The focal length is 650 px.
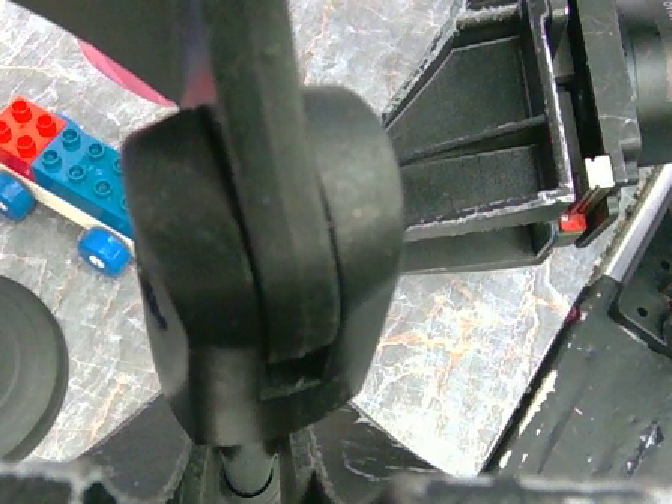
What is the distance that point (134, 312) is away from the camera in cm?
33.7

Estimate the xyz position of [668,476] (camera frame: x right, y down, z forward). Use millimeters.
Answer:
(174, 119, 361)

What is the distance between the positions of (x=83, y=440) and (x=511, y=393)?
22.8cm

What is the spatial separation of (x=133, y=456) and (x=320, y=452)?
0.02m

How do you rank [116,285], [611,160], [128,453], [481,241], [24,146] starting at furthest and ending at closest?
[116,285]
[24,146]
[481,241]
[611,160]
[128,453]

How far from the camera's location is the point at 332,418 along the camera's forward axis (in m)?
0.09

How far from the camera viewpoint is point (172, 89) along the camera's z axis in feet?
0.23

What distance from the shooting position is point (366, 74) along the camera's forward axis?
451 millimetres

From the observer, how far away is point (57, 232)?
1.141 ft

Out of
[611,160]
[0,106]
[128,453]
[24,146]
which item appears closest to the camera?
[128,453]

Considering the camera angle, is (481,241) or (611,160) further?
(481,241)

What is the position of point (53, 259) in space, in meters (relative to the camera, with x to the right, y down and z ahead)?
(-0.155, 0.004, 0.341)

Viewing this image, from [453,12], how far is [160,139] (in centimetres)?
15.9

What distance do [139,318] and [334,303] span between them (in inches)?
11.65

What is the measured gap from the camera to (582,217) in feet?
0.70

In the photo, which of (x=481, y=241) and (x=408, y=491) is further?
(x=481, y=241)

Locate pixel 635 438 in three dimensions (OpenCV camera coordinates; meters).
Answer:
(0.160, 0.101, 0.368)

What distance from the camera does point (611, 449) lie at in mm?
363

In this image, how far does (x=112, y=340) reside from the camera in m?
0.33

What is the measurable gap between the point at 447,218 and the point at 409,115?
3.4 cm

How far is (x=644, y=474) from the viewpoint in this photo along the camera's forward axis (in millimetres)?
359

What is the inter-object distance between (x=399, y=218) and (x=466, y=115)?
0.466ft

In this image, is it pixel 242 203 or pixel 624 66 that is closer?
pixel 242 203
